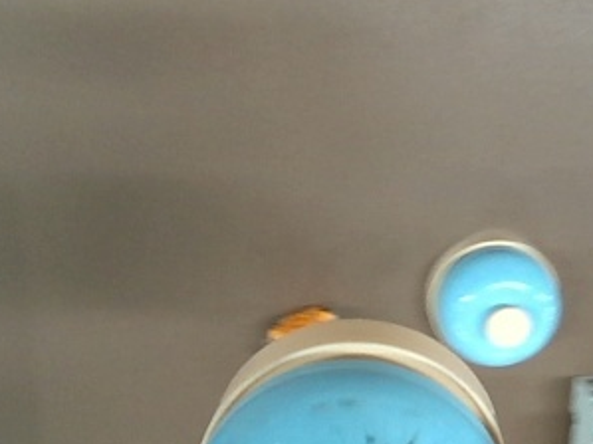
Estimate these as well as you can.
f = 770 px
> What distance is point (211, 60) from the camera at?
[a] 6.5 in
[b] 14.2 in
[b] 14.2 in
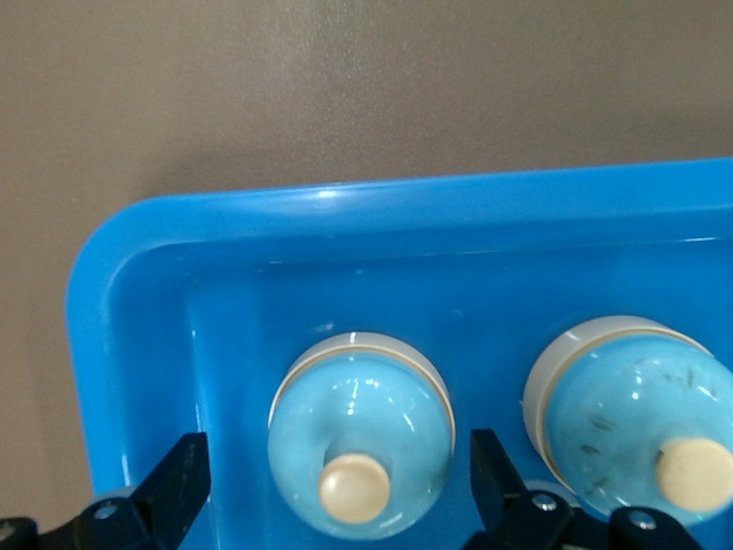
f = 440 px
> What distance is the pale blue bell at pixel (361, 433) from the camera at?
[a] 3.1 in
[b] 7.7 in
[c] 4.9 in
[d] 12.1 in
[c] 4.9 in
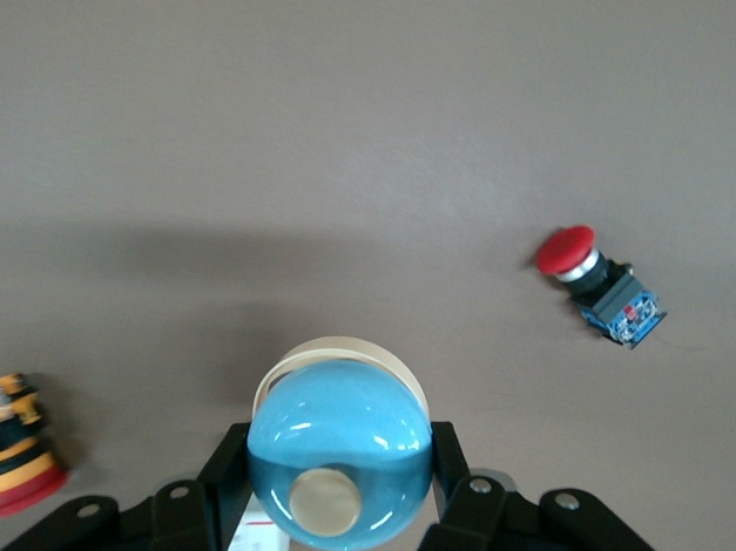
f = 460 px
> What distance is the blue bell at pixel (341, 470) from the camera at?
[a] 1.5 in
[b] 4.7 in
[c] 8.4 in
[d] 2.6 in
[b] 4.7 in
